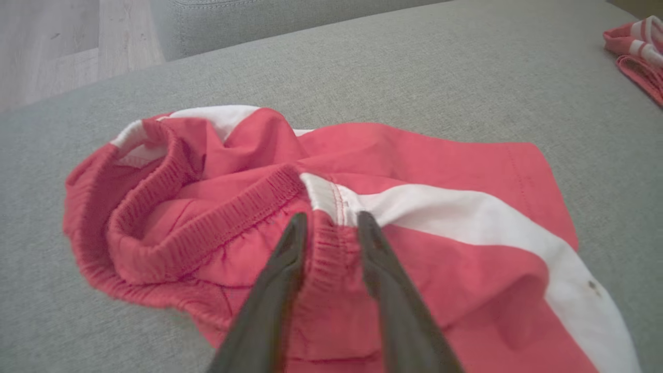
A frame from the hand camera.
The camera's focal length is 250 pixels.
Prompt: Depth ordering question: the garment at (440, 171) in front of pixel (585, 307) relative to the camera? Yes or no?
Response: No

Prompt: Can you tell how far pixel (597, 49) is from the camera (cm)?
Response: Relative to the camera, pixel (597, 49) sits at a depth of 26.5 centimetres.

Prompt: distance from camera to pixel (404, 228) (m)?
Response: The distance from the camera to pixel (404, 228) is 0.114 metres.

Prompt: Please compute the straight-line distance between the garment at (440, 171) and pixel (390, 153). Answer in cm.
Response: Pixel (390, 153) lies at a distance from the garment at (440, 171) of about 3.7 centimetres.

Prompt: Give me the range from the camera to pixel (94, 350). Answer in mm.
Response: Pixel (94, 350) has a depth from the camera of 118 millimetres.

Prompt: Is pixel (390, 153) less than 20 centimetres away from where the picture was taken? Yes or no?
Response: Yes

